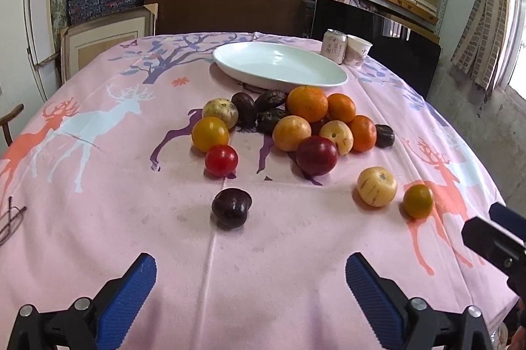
### Please identify which of the red tomato and the white plate is nearest the camera.
I'd say the red tomato.

### Please identify which of the dark plum and the dark red fruit is nearest the camera.
I'd say the dark plum.

### Ignore everything else; how wide is the red tomato?
roughly 0.031m

